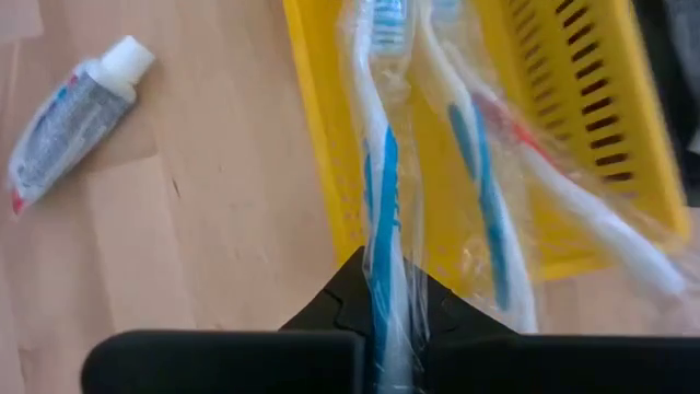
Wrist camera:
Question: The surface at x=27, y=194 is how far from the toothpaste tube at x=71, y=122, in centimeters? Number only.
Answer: 4.0

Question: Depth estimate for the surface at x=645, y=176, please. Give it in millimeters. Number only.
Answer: 120

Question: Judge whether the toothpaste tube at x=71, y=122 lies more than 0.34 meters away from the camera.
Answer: no

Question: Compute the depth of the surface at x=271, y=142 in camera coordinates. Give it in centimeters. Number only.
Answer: 18.0

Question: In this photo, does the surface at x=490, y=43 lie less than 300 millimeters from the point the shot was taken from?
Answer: yes

